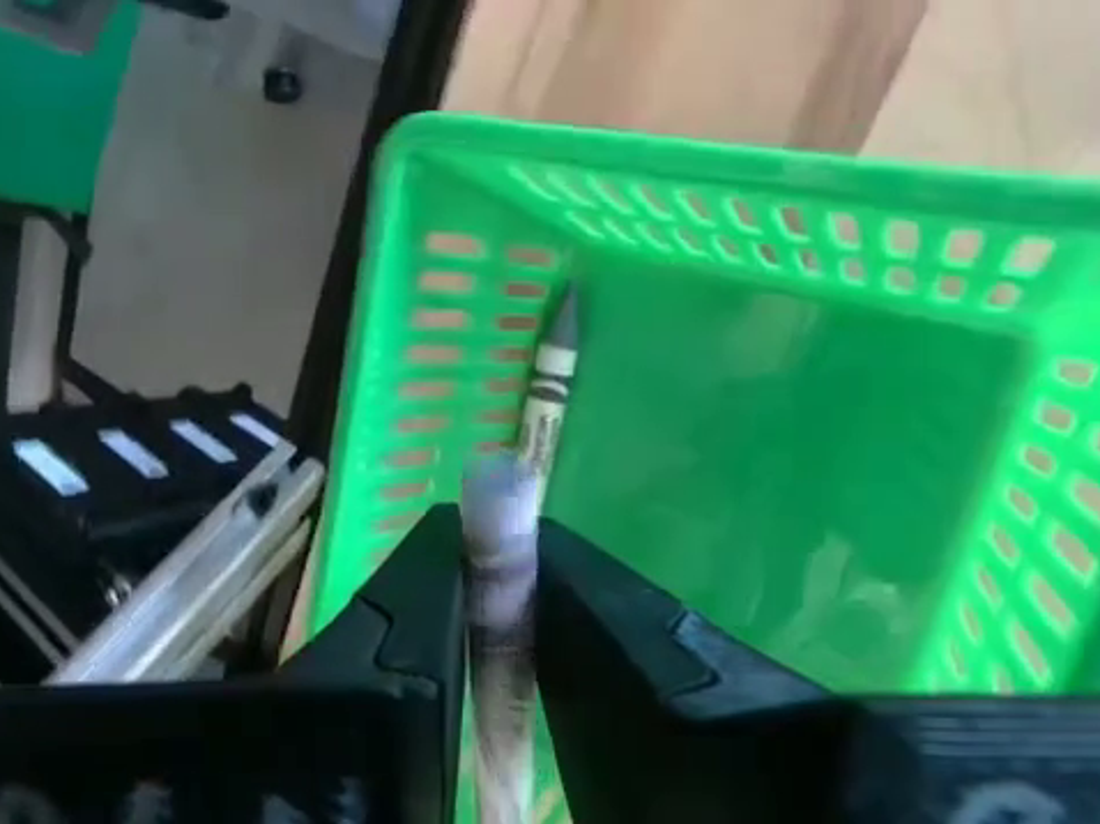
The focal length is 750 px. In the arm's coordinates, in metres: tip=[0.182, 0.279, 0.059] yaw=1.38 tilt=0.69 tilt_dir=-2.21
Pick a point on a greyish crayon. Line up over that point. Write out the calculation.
Greyish crayon: pixel (512, 498)
Spot straight below the gripper: (662, 483)
Gap right in the image ≈ 0.009 m, after correcting for the viewing angle (in raw pixels, the point is left of the landing spot)
Gap up in the image ≈ 0.010 m
Image right, in the arm's axes = (cos(yaw), sin(yaw)) = (cos(1.38), sin(1.38)) = (0.190, 0.982)
Image up, in the arm's axes = (-sin(yaw), cos(yaw)) = (-0.982, 0.190)
Move = gap right × image right + gap up × image up = 0.009 × (0.190, 0.982) + 0.010 × (-0.982, 0.190) = (-0.008, 0.011) m
Target = tip + move = (0.182, 0.279) + (-0.008, 0.011) = (0.174, 0.290) m
Distance to move = √((-0.008)² + 0.011²) = 0.014 m
Lined up already (within 0.02 m)? 0.014 < 0.02, so yes
